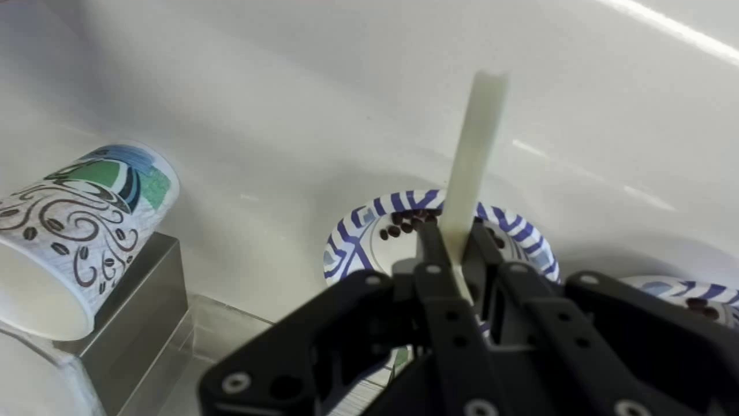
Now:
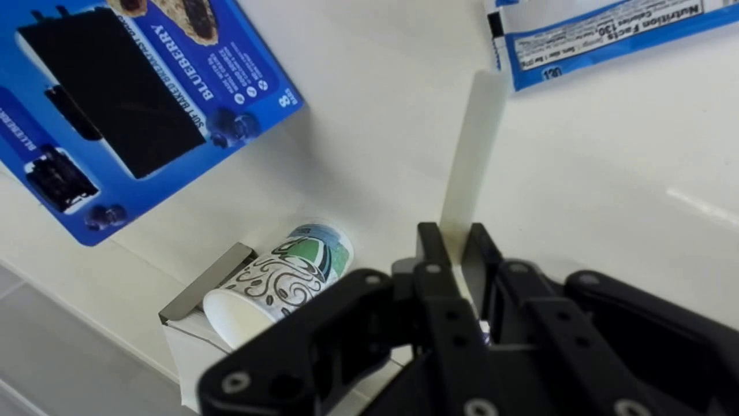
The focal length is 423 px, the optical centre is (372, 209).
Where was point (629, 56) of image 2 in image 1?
out of view
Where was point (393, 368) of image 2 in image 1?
[253, 324]
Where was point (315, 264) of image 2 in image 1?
[113, 190]
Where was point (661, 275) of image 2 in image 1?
[515, 153]
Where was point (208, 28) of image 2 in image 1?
out of view
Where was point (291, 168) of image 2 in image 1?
[69, 67]
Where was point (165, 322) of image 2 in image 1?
out of view
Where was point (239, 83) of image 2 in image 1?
out of view
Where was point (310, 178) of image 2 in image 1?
[98, 80]
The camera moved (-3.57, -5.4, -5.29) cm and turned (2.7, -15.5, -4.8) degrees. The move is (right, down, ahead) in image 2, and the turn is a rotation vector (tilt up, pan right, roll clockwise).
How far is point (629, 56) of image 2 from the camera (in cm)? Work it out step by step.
In image 1: out of view, so can't triangulate
Estimated depth ≈ 21.0 cm
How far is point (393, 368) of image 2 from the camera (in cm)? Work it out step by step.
In image 1: (253, 324)
Lens distortion: small
With the camera's turn undone = (253, 324) rotated by (-2.7, 15.5, 4.8) degrees = (360, 335)
Parallax in x = 360 - 393 = -33 px
Pixels from centre = 360 - 372 = -12 px
Depth = (focal length * move right - pixels from centre * move ahead) / parallax = (423 * (-3.57) - (-12) * (-5.29)) / (-33) = (-1510.11 - 63.48) / (-33) = -1573.59 / (-33) = 47.7 cm
